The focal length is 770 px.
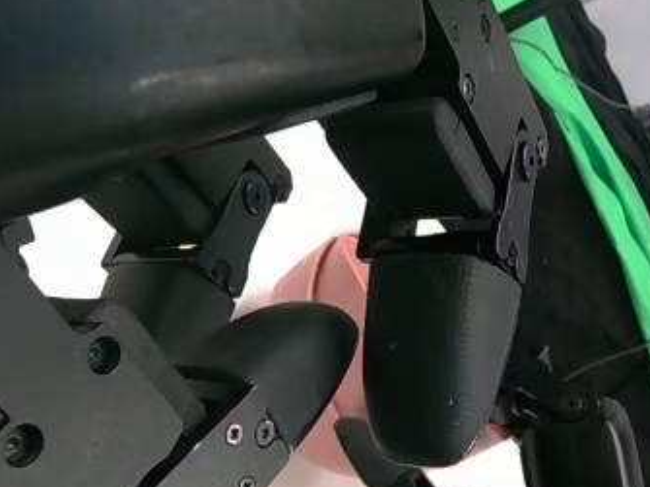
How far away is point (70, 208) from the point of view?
0.312 m

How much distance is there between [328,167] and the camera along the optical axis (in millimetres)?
519

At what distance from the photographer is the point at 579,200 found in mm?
918

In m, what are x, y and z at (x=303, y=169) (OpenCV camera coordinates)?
(-0.012, -0.045, 0.486)

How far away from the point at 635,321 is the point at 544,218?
0.190 meters

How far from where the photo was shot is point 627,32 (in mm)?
1854

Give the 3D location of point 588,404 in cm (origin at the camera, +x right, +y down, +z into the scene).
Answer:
(9.2, 5.7, 25.9)

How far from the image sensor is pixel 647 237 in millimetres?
1017

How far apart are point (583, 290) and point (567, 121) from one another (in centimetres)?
21.5

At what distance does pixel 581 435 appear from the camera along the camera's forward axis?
252 millimetres

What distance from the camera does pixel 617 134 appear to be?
121.3cm

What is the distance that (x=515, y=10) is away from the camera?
0.896 m

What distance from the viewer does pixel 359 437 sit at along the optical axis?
0.319 m

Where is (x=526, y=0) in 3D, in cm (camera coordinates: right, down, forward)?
(24.1, -29.0, 90.2)
